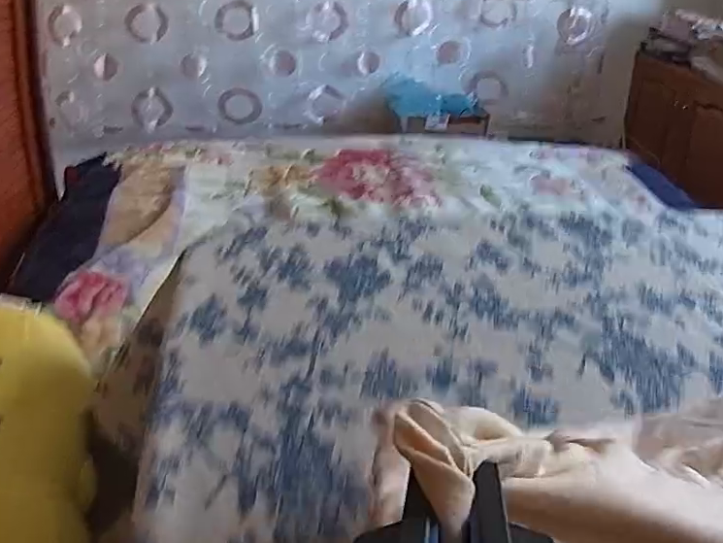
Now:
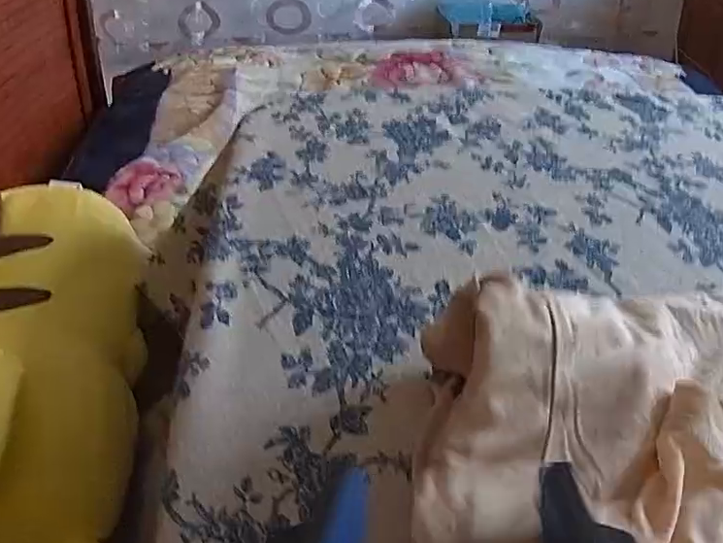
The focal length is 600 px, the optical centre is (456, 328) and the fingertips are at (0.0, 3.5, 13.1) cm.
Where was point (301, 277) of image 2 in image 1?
[244, 449]
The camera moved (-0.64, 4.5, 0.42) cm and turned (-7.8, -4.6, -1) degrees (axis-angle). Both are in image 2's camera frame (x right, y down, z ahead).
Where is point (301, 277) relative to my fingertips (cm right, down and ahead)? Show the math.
Same point in image 1: (244, 449)
Lens distortion: too large to triangulate
Depth by eye: about 29.1 cm
Right of the camera: about -7.7 cm
Down from the camera: about -2.5 cm
From the fingertips = (right, down, depth) - fingertips = (-7.7, -2.5, 29.1) - (0.0, 3.5, 13.1) = (-7.7, -6.0, 16.0) cm
Between the fingers? no
